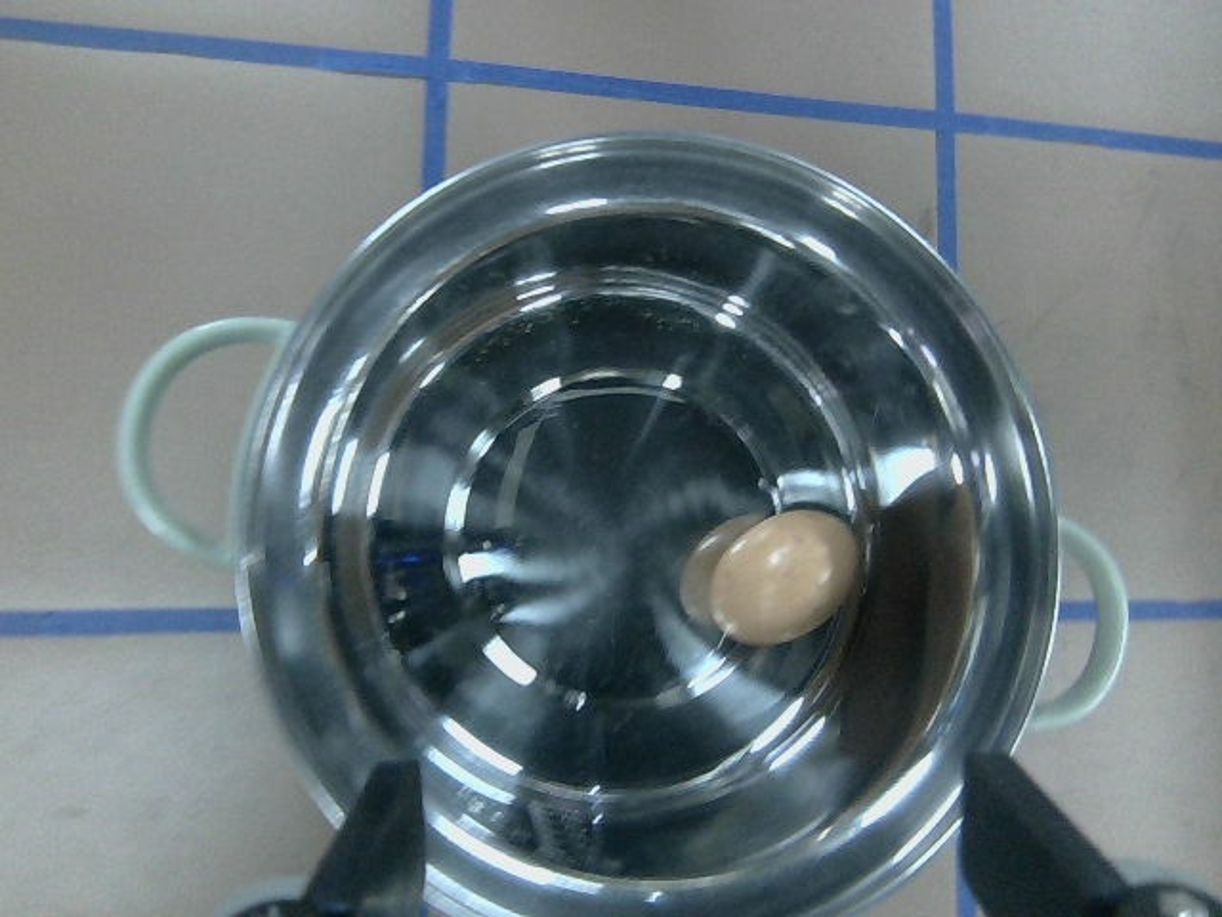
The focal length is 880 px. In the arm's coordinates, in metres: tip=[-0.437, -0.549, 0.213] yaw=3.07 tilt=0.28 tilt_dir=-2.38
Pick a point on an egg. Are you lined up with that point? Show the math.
Egg: at (783, 577)
Where the gripper would land: (562, 658)
Gap right in the picture ≈ 0.074 m
Gap up in the picture ≈ 0.030 m
Picture right, in the arm's axes = (cos(yaw), sin(yaw)) = (cos(3.07), sin(3.07)) = (-0.997, 0.072)
Picture up, in the arm's axes = (-sin(yaw), cos(yaw)) = (-0.072, -0.997)
Move = gap right × picture right + gap up × picture up = 0.074 × (-0.997, 0.072) + 0.030 × (-0.072, -0.997) = (-0.076, -0.025) m
Target = tip + move = (-0.437, -0.549) + (-0.076, -0.025) = (-0.513, -0.574) m
Length of the move = √((-0.076)² + (-0.025)²) = 0.080 m
Lined up (within 0.02 m)? 0.080 ≥ 0.02, so no
